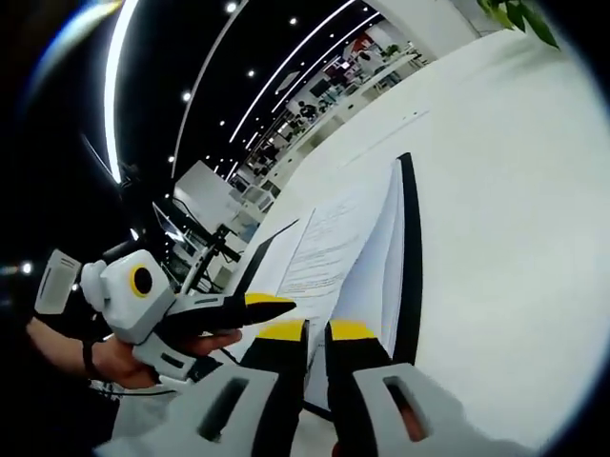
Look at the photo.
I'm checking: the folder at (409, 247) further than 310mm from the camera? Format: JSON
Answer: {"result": false}
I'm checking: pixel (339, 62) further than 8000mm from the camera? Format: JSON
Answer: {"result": false}
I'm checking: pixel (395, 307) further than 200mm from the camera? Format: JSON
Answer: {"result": false}
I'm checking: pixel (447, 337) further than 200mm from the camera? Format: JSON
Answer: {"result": false}
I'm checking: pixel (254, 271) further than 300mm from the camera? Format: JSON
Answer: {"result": true}
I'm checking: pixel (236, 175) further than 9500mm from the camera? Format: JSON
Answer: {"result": false}
